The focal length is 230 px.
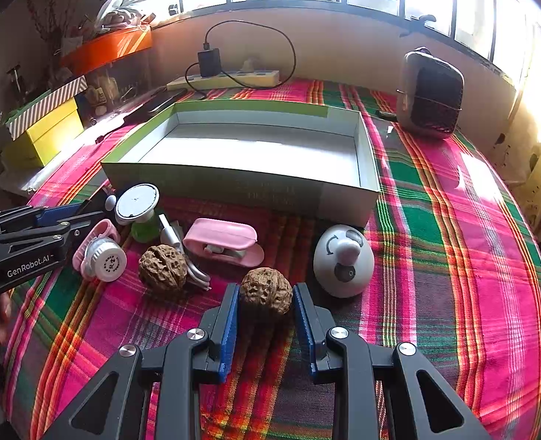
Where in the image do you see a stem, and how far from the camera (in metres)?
(137, 203), 0.136 metres

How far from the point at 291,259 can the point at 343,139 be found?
0.17 metres

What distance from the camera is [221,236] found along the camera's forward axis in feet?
0.42

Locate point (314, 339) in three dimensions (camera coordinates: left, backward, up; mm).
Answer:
(-16, -72, -42)

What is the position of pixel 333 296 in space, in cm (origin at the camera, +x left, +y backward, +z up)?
(-3.8, -12.6, -4.5)

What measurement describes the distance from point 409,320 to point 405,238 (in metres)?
0.07

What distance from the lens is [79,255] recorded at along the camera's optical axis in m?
0.13

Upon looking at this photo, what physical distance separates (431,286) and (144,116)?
0.45 meters

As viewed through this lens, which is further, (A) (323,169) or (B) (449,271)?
(A) (323,169)

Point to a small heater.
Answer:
(430, 94)

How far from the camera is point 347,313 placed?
118 mm

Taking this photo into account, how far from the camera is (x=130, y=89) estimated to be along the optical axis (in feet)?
1.52

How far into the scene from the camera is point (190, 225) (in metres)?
0.16

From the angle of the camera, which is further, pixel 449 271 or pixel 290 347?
pixel 449 271

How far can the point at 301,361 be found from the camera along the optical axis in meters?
0.10

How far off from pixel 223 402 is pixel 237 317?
0.05m

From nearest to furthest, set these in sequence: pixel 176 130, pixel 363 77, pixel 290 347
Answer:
1. pixel 290 347
2. pixel 176 130
3. pixel 363 77

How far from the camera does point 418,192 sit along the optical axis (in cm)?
19.1

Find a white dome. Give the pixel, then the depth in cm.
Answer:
(343, 261), 11.8 cm

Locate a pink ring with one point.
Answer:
(83, 250)

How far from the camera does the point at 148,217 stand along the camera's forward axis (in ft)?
0.48

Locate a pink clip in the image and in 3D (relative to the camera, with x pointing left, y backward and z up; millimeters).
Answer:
(225, 240), at (25, -126, -11)

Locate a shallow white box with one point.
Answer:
[367,162]
